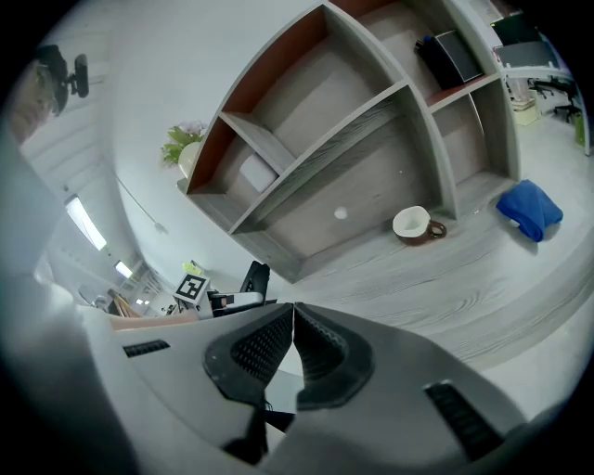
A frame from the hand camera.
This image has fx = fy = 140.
If I'm looking through this camera, how far away is the telephone @ (254, 277), in centimetres?
Answer: 32.5 cm
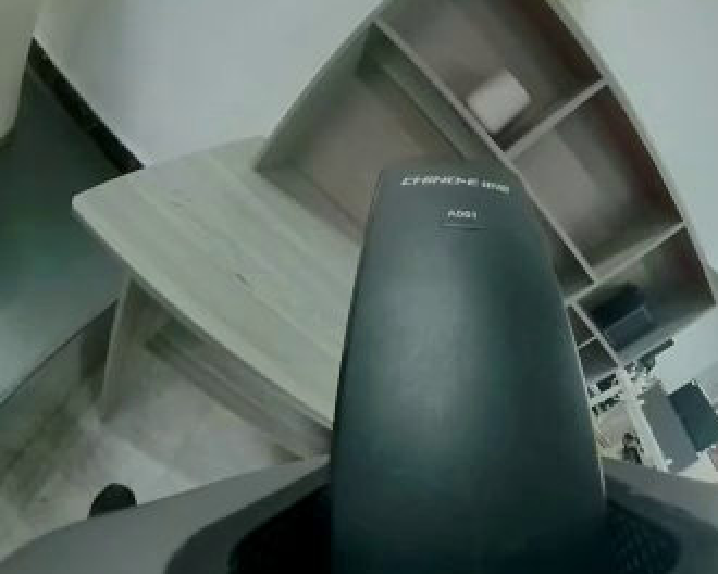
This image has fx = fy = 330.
If I'm looking through this camera, how far away is point (323, 98), in centimetres?
Answer: 59.1 cm
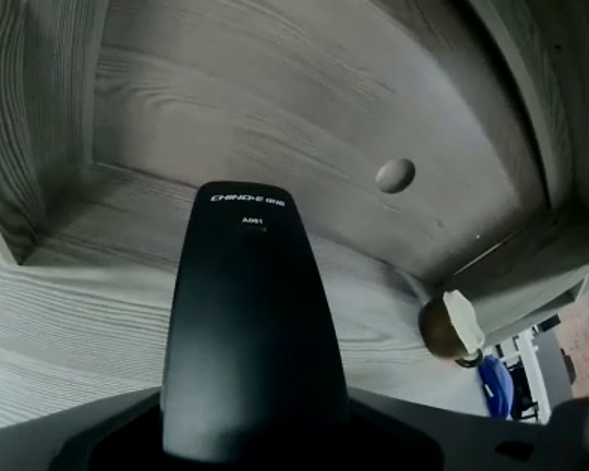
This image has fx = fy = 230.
If I'm looking through this camera, how far away is the telephone @ (255, 324), in centimetres?
Answer: 9.0 cm
